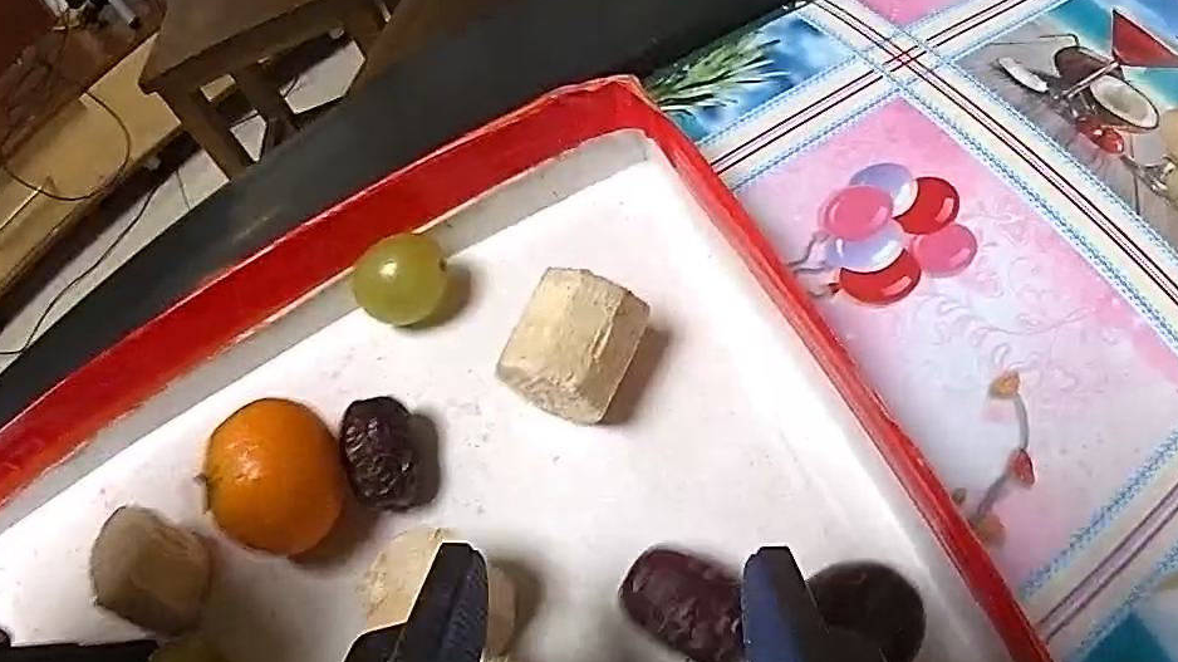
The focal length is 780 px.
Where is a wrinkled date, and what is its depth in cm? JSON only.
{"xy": [682, 599], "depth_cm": 14.4}
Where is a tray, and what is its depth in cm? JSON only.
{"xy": [745, 435], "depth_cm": 16.9}
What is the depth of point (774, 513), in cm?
15.9
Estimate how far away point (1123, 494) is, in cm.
14.6
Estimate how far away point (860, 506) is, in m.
0.155
